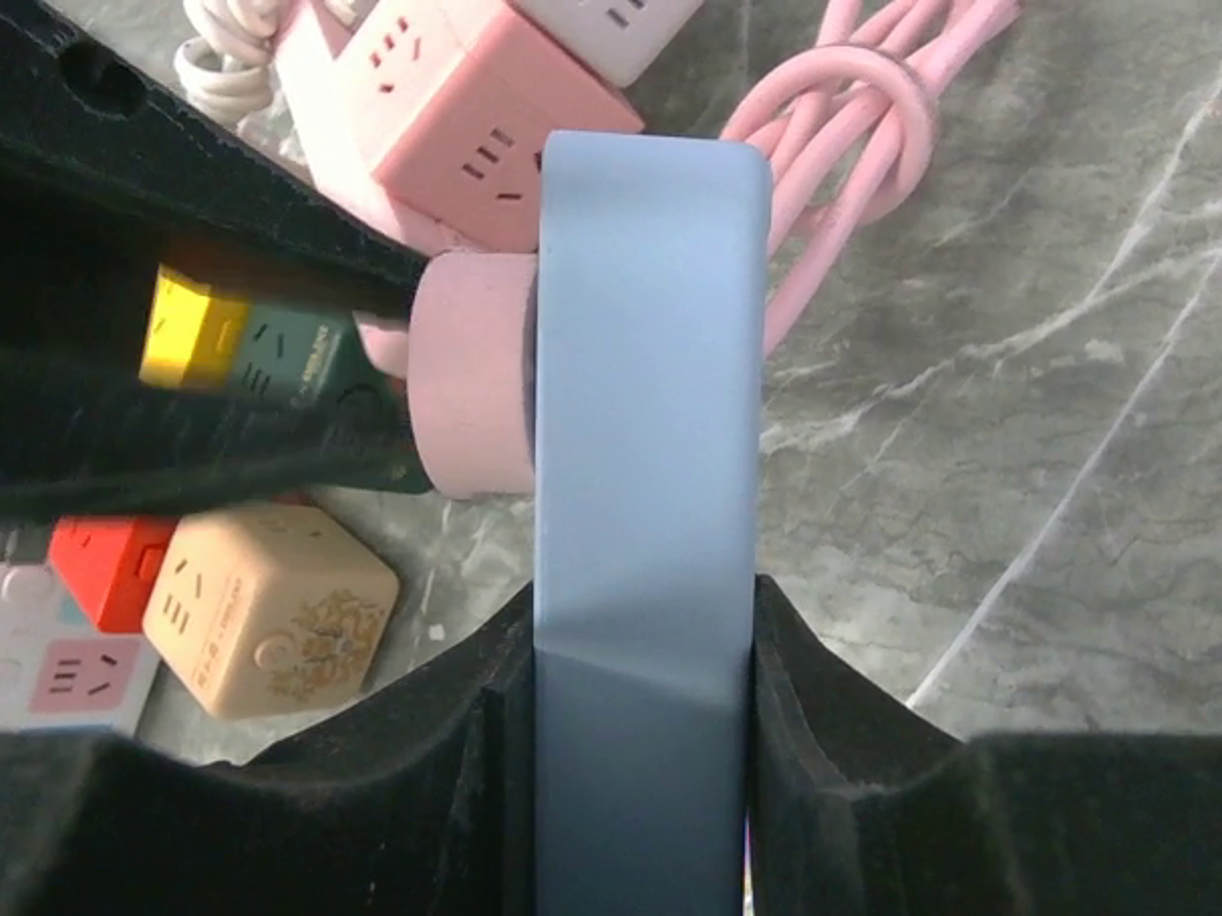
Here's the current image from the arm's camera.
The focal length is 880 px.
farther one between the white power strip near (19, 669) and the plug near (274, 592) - The white power strip
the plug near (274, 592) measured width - 7.5 cm
